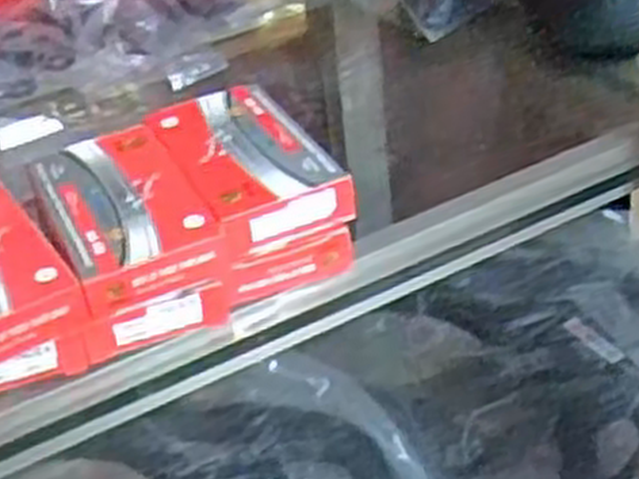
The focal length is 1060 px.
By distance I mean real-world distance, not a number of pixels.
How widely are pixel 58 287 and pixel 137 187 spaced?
0.06 meters

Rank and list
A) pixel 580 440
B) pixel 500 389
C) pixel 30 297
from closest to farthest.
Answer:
pixel 30 297 → pixel 580 440 → pixel 500 389

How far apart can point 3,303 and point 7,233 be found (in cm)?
4.6

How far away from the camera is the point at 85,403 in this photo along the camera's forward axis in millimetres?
414

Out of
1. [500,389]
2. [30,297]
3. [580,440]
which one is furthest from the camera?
[500,389]

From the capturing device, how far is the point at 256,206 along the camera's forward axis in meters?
0.41

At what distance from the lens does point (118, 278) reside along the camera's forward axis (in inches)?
15.27

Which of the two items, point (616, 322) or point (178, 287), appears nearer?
point (178, 287)

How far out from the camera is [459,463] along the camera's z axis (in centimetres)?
75.7

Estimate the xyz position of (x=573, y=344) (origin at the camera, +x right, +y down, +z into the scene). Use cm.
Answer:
(18.4, 7.6, 76.8)

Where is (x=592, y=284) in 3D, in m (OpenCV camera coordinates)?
(0.206, 0.034, 0.797)

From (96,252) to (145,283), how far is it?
0.85 inches

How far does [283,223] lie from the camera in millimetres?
413

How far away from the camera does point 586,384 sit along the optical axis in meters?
0.75

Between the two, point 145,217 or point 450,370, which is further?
point 450,370

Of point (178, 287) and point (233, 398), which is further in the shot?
point (233, 398)

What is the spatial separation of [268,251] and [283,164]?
0.121 ft

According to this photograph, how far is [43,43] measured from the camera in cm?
59.7

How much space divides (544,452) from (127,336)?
1.296 feet

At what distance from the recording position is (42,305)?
379mm

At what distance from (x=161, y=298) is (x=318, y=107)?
0.43 meters

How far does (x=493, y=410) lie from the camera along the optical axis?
0.77 meters

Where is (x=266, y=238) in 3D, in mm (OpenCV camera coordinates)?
(-21, 0, 413)
